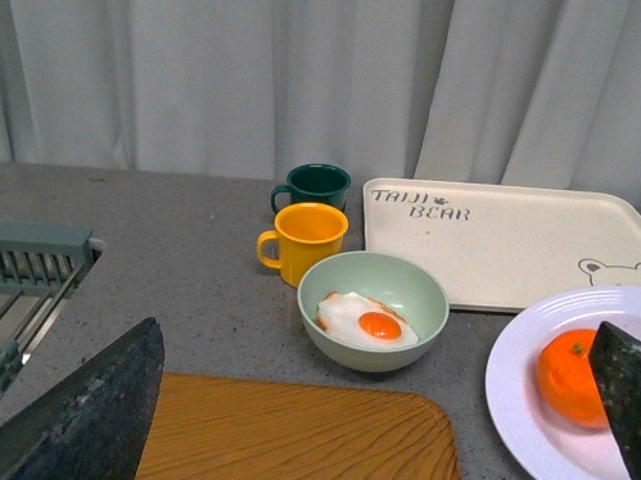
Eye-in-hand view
Prompt: L/R offset to the wooden board at (289, 460) from the tips? Reply in plain English.
Response: The left-right offset of the wooden board at (289, 460) with respect to the end effector is 35 mm left.

Prompt: From where the fingers are now, what move reaches the orange at (569, 375)? Give all three directions. Reply in plain English.
Response: In the end effector's own frame, reaching the orange at (569, 375) takes a move of 184 mm right, 226 mm down and 219 mm forward.

Prompt: lateral delta fingertips to the plate at (532, 435)
Reply in plain English.
Response: To line the gripper up with the plate at (532, 435), it needs to move 146 mm right.

Prompt: The wooden board at (289, 460): how far in front of the fingers, along the direction the hand points? Reply in plain English.
Response: The wooden board at (289, 460) lies ahead of the gripper tips, along the gripper axis, by 157 mm.

Prompt: How far must I push the gripper forward so the fingertips line up with the plate at (532, 435)? Reply in plain English.
Response: The axial distance from the jaws to the plate at (532, 435) is 180 mm.

Prompt: Using the camera on my hand, how far up or down is the plate at (532, 435) from where I point? Reply in plain English.
Response: Viewed through the wrist-mounted camera, the plate at (532, 435) is displaced vertically from the gripper's boresight by 250 mm down.

